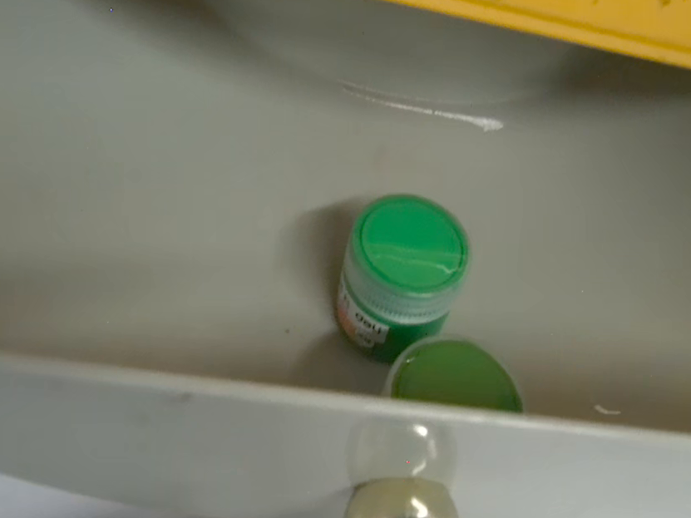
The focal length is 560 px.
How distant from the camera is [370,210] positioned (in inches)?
5.92

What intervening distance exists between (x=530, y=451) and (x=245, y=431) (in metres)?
0.045

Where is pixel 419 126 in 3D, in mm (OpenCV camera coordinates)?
(28, -44, 208)

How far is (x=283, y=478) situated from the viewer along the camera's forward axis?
0.333 ft

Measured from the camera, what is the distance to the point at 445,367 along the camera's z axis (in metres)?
0.127

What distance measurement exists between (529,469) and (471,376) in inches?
1.43

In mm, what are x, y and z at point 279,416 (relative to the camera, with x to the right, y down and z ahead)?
(-9, 21, 80)

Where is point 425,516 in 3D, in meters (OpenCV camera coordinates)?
(0.015, 0.044, 0.096)

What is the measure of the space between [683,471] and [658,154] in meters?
0.116

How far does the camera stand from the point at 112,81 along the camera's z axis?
162 millimetres

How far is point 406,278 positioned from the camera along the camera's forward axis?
0.465ft

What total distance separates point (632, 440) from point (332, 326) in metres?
0.101

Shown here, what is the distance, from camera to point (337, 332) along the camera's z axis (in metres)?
0.168

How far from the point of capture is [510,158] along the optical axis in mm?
204

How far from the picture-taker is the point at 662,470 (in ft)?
0.291

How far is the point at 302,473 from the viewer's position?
0.325ft

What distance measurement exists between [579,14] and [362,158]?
84mm
